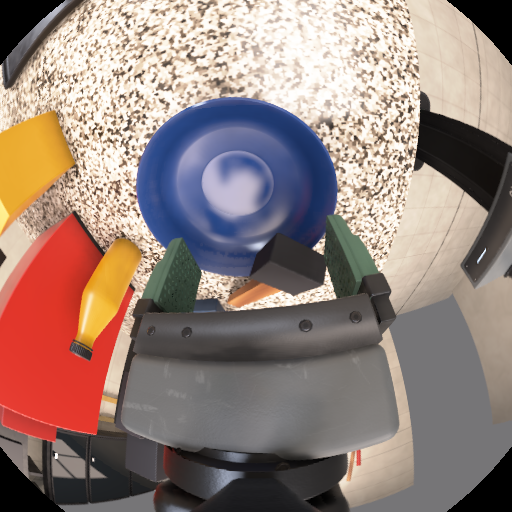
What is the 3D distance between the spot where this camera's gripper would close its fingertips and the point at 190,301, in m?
0.059

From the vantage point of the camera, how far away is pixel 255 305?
1.203ft

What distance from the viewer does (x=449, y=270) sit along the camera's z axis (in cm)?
172.9

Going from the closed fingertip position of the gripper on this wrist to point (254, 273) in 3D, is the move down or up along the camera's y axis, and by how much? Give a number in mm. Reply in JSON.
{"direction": "down", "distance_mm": 21}

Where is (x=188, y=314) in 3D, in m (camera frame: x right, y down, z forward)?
(-0.027, 0.023, 0.071)

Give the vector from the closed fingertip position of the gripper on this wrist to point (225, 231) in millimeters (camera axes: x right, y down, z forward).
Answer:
(-36, -23, 90)

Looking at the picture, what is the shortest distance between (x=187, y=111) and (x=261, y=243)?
0.159 m

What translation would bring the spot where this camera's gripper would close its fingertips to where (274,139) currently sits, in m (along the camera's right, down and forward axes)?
(0.016, -0.096, 0.015)

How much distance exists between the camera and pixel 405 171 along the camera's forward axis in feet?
0.552

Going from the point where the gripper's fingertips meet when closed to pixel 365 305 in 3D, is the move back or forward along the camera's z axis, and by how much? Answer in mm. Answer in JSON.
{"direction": "back", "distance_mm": 72}

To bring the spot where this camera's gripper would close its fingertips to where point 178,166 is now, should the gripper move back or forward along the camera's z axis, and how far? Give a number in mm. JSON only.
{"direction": "forward", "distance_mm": 30}

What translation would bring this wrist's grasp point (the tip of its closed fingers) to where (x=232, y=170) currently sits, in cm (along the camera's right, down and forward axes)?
(-2.4, -7.9, 4.6)

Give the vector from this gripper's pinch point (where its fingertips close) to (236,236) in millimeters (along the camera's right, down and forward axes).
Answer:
(-23, -17, 94)

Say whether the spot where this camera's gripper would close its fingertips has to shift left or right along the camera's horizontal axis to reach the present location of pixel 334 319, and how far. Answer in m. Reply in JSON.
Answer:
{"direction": "right", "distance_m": 0.026}

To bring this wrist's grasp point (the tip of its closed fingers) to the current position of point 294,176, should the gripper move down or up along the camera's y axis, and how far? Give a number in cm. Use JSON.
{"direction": "up", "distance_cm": 7.1}

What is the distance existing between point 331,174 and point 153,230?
168 millimetres

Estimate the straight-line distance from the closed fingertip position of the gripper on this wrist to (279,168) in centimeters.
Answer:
9.1

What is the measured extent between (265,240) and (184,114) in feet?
0.516

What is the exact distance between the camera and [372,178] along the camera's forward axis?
0.182 metres

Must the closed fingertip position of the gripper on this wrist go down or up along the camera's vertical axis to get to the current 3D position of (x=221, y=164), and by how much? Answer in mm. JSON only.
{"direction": "up", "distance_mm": 84}
